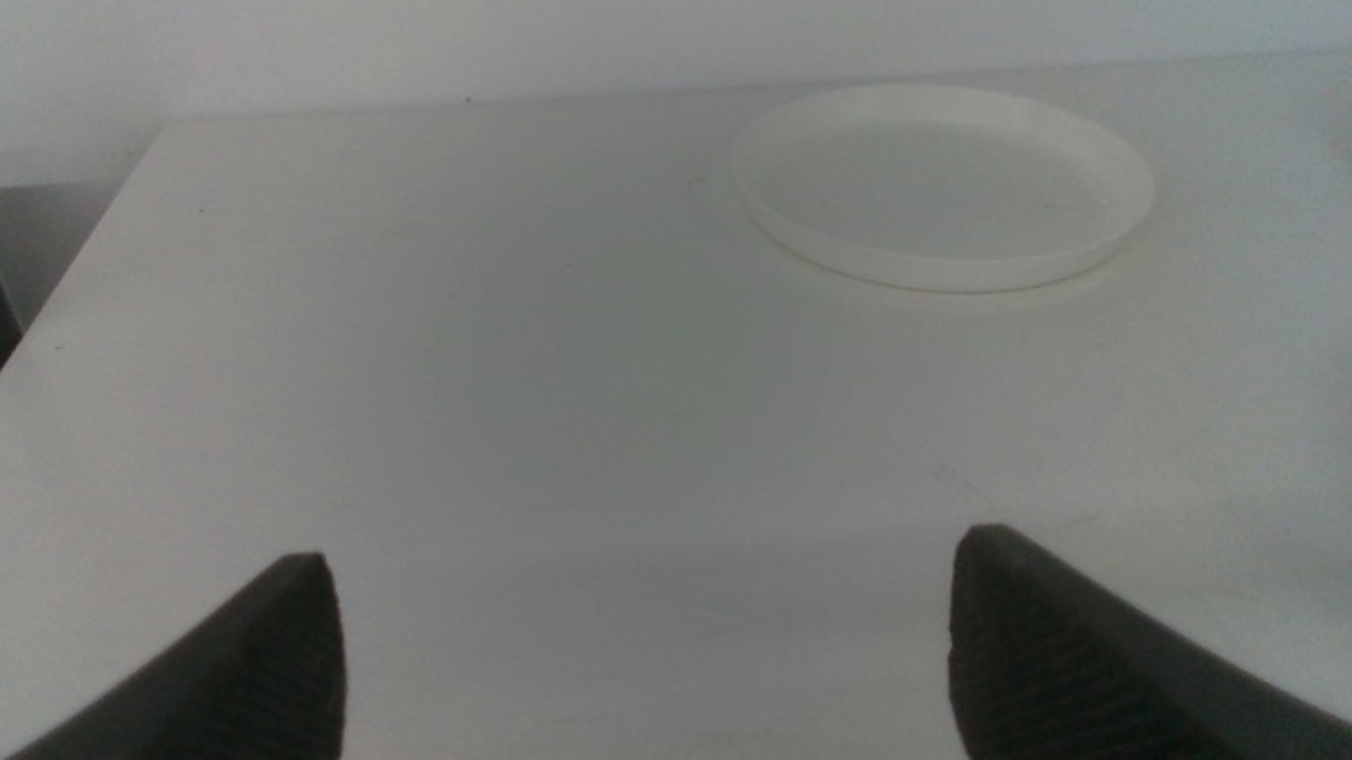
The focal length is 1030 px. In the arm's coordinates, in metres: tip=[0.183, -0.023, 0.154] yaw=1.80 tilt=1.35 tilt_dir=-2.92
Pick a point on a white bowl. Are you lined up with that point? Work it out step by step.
White bowl: pixel (939, 183)
Where the gripper would land, going straight down: below the image
Error right in the image ≈ 0.157 m
Error up in the image ≈ 0.388 m
Image right, in the arm's axes = (cos(yaw), sin(yaw)) = (cos(1.80), sin(1.80)) = (-0.227, 0.974)
Image up, in the arm's axes = (-sin(yaw), cos(yaw)) = (-0.974, -0.227)
Move = error right · image right + error up · image up = 0.157 · (-0.227, 0.974) + 0.388 · (-0.974, -0.227) = (-0.414, 0.065) m
Goal = tip + move = (0.183, -0.023) + (-0.414, 0.065) = (-0.231, 0.042) m
Distance to move = √((-0.414)² + 0.065²) = 0.419 m
Lined up (within 0.02 m)? 0.419 ≥ 0.02, so no
